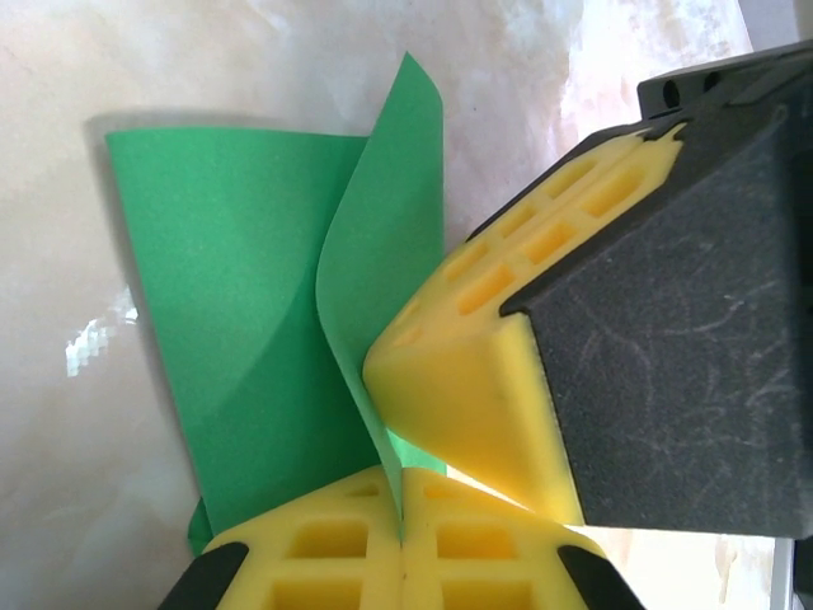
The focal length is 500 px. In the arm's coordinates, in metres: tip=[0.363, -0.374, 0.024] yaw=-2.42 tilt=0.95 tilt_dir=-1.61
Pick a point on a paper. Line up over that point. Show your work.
Paper: at (241, 305)
Spot straight below the gripper: (402, 491)
Offset right in the image ≈ -0.032 m
Offset up in the image ≈ 0.032 m
Image right, in the arm's axes = (cos(yaw), sin(yaw)) = (cos(-2.42), sin(-2.42)) = (-0.751, -0.661)
Image up, in the arm's axes = (-sin(yaw), cos(yaw)) = (0.661, -0.751)
Move = offset right × image right + offset up × image up = -0.032 × (-0.751, -0.661) + 0.032 × (0.661, -0.751) = (0.045, -0.003) m
Goal = tip + move = (0.363, -0.374) + (0.045, -0.003) = (0.408, -0.377) m
Length of the move = √(0.045² + (-0.003)²) = 0.045 m
Lined up before moving (within 0.02 m)? 0.045 ≥ 0.02, so no
